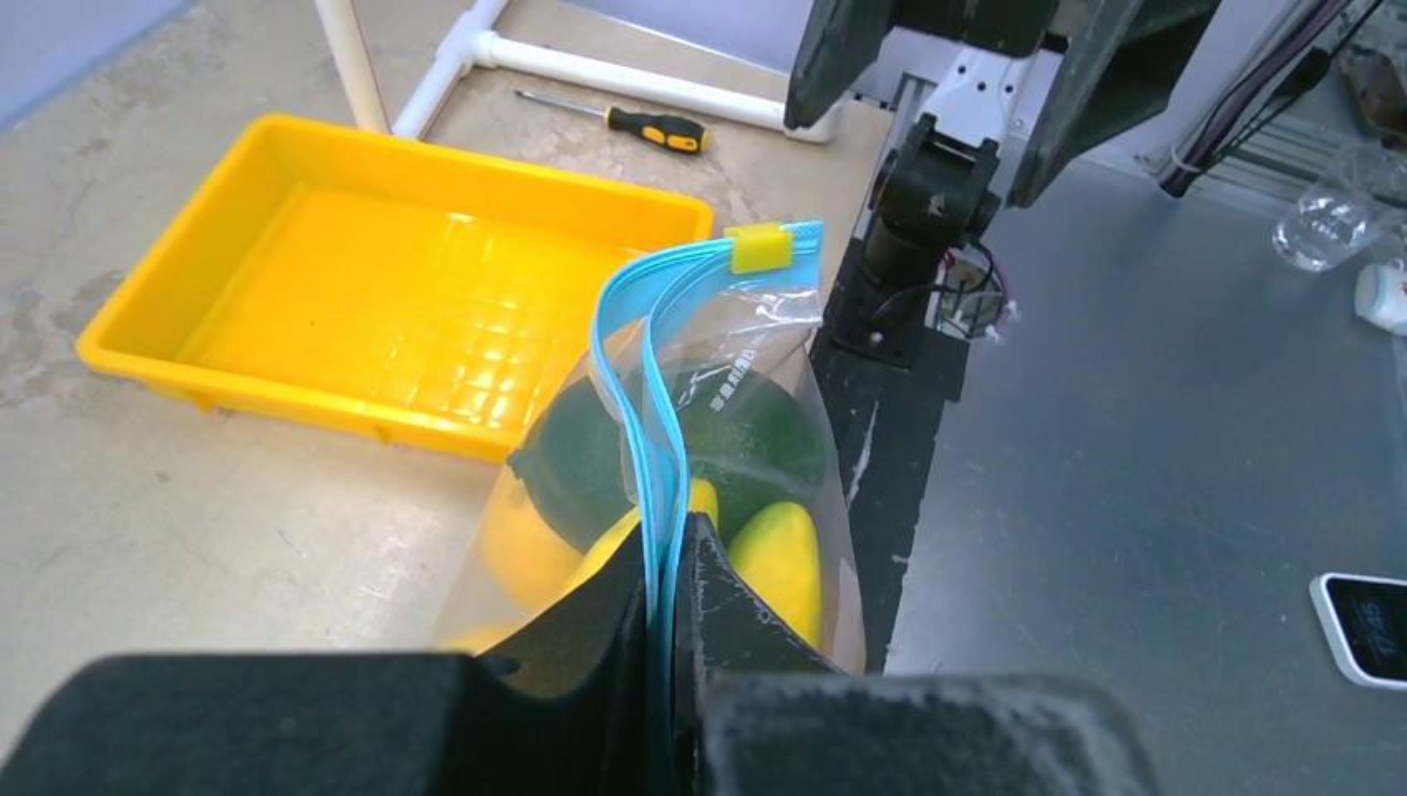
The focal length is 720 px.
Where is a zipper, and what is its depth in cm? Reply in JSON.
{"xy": [651, 382], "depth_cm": 14.1}
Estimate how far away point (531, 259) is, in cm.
59.4
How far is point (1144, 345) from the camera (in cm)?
62.0
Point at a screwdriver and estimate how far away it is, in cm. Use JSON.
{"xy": [656, 130], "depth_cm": 67.1}
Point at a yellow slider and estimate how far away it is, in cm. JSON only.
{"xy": [762, 249], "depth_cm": 16.3}
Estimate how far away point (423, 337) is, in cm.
54.1
